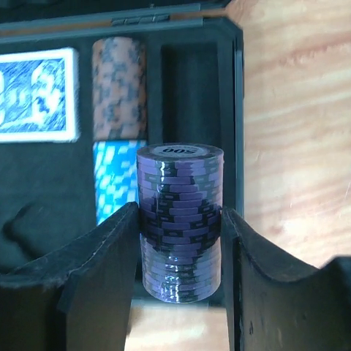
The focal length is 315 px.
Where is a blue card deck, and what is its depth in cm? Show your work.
Location: (22, 95)
Edge pixels: (21, 52), (23, 141)
Apparent span = √((23 − 21)² + (141 − 52)²) = 89 px
Physical span ≈ 6.6 cm
Distance from the camera = focal length × physical span ÷ apparent span = 315 × 6.6 ÷ 89 = 23.4 cm
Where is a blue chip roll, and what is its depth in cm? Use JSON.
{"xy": [115, 179], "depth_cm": 21.4}
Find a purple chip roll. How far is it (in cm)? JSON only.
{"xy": [180, 220], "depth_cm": 13.3}
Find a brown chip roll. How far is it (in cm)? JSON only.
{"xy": [120, 88], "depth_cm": 21.2}
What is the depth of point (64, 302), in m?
0.064
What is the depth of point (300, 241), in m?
0.265
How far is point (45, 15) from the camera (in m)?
0.229
